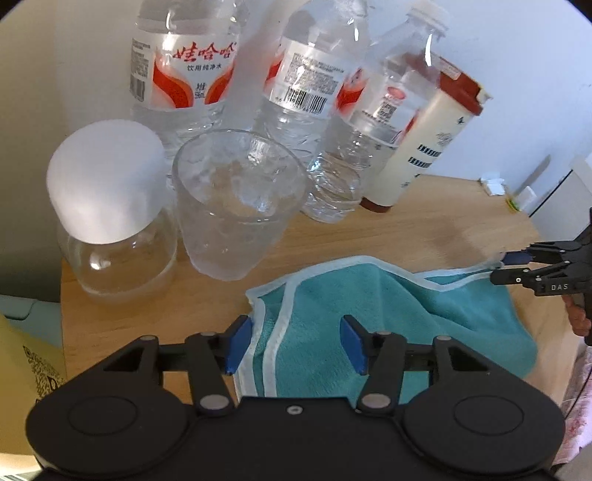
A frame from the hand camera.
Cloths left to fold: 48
**Question:** How far into the scene is the towel at (370, 296), counting from the camera? Round it.
**Answer:** about 23 centimeters

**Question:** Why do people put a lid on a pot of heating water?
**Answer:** It traps the heat so the water boils sooner.

**Question:** Looking from the camera, how much further away is the point at (293, 200) than the point at (121, 356)? Round it.
**Answer:** about 9 centimeters

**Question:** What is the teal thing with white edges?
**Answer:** A cloth or towel

**Question:** Checking: how far is the point at (387, 433) from my camera right now? Round it.
**Answer:** about 5 centimeters

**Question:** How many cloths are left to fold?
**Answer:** 48 cloths

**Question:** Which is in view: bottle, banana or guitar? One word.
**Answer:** Bottle

**Question:** In this image, is the point at (356, 14) over 30 centimeters away from the camera? True or false?
**Answer:** false

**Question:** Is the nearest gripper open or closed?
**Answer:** It's open

